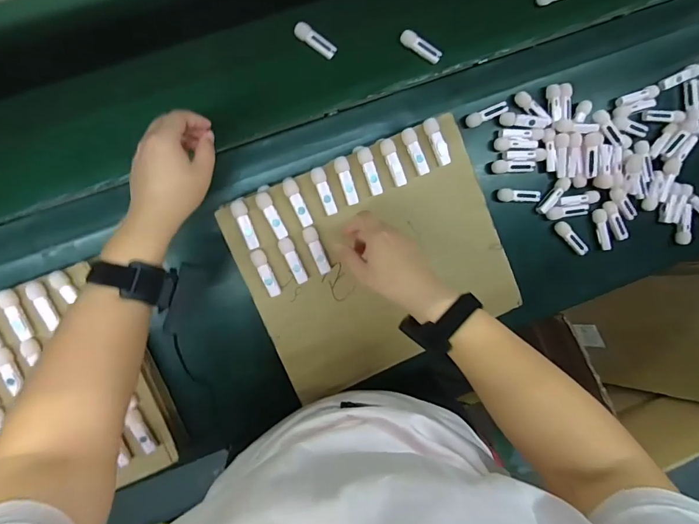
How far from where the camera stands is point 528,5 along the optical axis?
617 mm

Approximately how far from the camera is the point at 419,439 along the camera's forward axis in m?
0.401

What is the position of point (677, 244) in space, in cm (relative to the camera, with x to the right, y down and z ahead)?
(53.1, -3.2, 69.4)

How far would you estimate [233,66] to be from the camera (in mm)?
532

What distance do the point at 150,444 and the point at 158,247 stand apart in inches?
12.72

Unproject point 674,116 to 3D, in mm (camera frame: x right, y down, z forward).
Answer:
(515, -233, 663)

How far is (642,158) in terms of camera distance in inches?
25.63

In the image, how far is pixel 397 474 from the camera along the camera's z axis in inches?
11.79

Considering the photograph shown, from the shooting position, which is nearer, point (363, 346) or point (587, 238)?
point (363, 346)

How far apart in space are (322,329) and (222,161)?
278mm

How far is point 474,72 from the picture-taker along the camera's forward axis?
58.7cm

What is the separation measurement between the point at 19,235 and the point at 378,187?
496 millimetres

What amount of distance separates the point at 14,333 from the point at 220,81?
0.418 meters

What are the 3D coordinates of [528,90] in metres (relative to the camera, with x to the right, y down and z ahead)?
(0.269, -0.261, 0.616)

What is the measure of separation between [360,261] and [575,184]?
1.327 feet

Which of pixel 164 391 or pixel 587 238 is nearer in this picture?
pixel 164 391

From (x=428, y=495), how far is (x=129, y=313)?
27.2cm

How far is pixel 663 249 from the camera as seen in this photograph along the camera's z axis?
0.705m

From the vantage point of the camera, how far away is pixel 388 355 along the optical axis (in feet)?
1.895

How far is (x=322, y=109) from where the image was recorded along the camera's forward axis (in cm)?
58.3
